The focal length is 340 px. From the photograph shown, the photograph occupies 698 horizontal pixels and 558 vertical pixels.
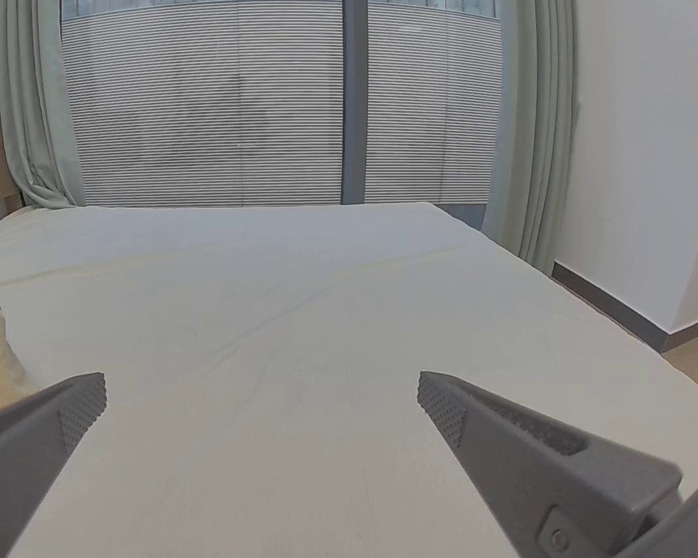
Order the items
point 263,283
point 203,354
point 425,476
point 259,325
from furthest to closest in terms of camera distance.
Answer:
point 263,283 > point 259,325 > point 203,354 > point 425,476

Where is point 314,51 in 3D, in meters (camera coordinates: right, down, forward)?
(-0.111, -0.993, 1.281)

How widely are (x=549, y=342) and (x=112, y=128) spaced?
1.723 metres

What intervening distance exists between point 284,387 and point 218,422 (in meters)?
0.112

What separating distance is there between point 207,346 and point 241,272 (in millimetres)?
291

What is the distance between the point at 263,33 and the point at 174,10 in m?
0.417

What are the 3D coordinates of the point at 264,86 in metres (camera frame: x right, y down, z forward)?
(-0.342, -0.838, 1.293)

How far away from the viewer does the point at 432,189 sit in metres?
1.573

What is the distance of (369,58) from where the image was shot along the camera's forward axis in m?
1.259

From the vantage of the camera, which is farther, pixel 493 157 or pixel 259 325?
pixel 493 157

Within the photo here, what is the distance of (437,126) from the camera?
4.780ft

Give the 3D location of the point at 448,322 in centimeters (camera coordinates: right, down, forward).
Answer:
(19.9, 8.9, 69.3)

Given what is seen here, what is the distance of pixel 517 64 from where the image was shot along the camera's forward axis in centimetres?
127.0

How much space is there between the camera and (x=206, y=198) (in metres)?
1.441

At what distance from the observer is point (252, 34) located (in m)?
1.170

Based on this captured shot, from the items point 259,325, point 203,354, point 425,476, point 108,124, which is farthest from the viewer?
point 108,124

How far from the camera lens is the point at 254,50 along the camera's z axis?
120.6 cm

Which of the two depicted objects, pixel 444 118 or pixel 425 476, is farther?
pixel 444 118

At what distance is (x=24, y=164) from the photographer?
93.2 centimetres

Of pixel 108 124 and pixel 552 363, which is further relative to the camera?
pixel 108 124

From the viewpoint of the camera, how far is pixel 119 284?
68.0cm

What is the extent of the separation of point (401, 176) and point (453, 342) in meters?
1.050

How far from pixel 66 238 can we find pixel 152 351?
0.717 m
